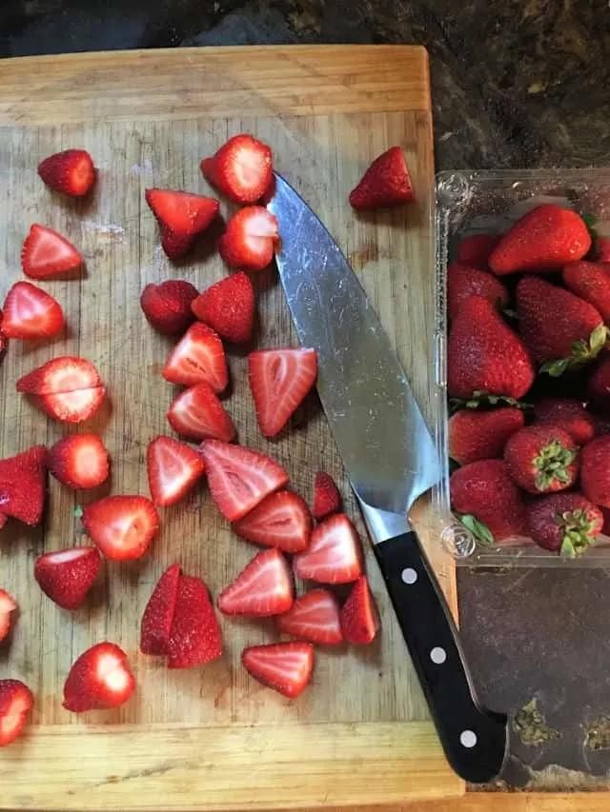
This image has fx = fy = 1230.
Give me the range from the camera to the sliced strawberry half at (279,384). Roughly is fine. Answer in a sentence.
That's 63 centimeters.

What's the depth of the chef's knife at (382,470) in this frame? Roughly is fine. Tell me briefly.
About 62 centimeters.

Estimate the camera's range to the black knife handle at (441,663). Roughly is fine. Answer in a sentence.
The camera is 60 centimeters from the black knife handle at (441,663).

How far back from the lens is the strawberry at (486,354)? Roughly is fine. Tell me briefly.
Roughly 58 centimeters.

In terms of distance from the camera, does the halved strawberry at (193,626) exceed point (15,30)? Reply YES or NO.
NO.

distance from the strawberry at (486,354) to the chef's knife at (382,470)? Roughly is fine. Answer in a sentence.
I'd say 8 centimeters.

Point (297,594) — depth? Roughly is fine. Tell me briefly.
62 centimeters.

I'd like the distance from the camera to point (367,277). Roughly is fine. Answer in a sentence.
Its depth is about 65 centimeters.

